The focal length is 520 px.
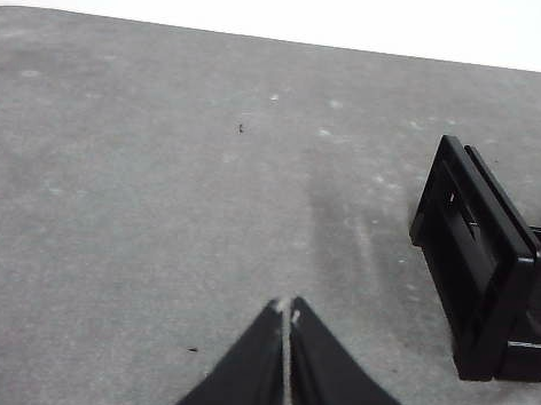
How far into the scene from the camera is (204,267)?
0.313 m

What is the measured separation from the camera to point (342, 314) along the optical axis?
0.961ft

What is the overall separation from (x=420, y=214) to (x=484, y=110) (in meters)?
0.283

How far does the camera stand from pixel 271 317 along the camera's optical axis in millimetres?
110

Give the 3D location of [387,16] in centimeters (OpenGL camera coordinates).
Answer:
(15.5, 24.6, -67.7)

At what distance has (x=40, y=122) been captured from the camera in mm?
439

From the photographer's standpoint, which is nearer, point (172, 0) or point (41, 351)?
point (41, 351)

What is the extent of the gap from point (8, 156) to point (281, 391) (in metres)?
0.348

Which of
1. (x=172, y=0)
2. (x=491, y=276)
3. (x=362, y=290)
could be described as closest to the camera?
(x=491, y=276)

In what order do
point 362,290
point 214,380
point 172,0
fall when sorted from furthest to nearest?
1. point 172,0
2. point 362,290
3. point 214,380

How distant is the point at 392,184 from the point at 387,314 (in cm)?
14.8

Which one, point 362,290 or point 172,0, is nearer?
point 362,290

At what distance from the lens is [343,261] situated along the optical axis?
1.085 feet

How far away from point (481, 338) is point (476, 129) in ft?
1.073

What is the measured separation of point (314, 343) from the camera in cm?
9.8

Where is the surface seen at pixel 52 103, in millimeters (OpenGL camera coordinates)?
(-195, 89, -472)

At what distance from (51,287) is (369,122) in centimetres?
33.6

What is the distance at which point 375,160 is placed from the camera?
17.67 inches

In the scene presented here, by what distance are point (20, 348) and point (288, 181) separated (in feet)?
0.714

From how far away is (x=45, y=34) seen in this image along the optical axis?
0.616 metres

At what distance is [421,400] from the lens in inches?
9.86

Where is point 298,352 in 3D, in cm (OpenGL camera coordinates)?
(0.5, -2.8, -9.9)
